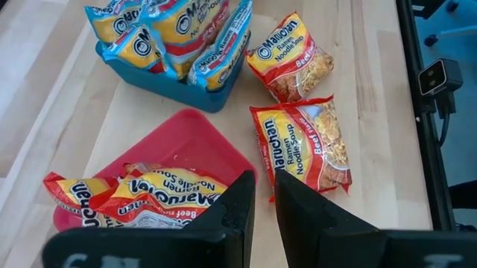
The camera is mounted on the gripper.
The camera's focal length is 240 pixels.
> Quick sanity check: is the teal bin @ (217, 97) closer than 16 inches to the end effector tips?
Yep
